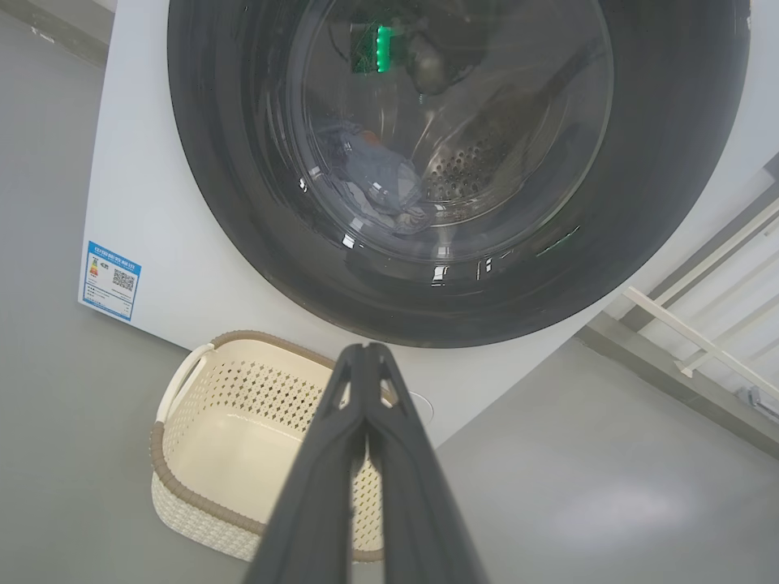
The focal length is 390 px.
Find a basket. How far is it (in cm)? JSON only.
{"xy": [238, 389], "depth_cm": 56.9}
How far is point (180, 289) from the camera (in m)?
0.523
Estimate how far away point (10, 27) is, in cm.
95.1
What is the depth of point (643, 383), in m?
1.653
